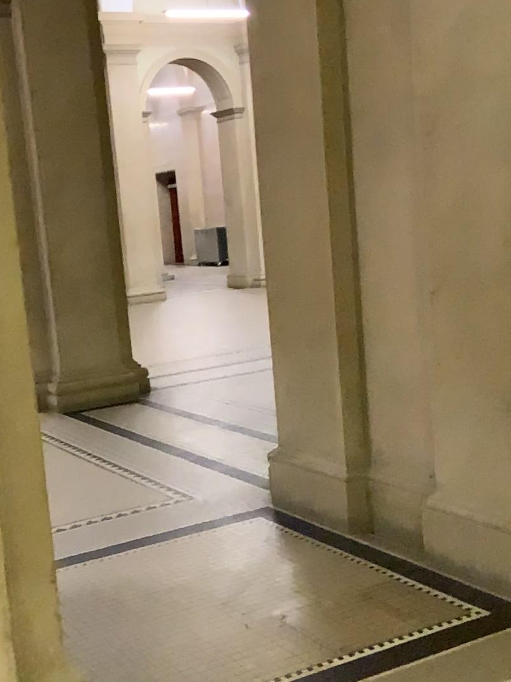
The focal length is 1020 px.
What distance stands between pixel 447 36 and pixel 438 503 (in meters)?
1.73

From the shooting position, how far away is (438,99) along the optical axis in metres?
3.70

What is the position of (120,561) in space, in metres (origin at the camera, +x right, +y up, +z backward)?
(-0.56, -0.91, -4.17)

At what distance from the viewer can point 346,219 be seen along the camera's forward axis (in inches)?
171

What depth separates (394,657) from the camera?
10.4 feet

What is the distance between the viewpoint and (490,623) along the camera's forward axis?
340 cm

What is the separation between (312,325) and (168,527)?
111 centimetres

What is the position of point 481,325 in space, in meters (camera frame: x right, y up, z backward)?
(0.79, 0.05, -3.64)

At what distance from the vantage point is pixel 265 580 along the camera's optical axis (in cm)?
391

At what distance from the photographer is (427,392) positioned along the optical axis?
158 inches

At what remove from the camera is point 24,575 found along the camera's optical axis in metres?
2.49

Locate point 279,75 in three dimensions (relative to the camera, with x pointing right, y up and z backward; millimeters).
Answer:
(101, 1153, -4465)

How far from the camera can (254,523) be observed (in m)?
4.62

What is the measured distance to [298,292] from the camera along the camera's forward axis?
4.45m
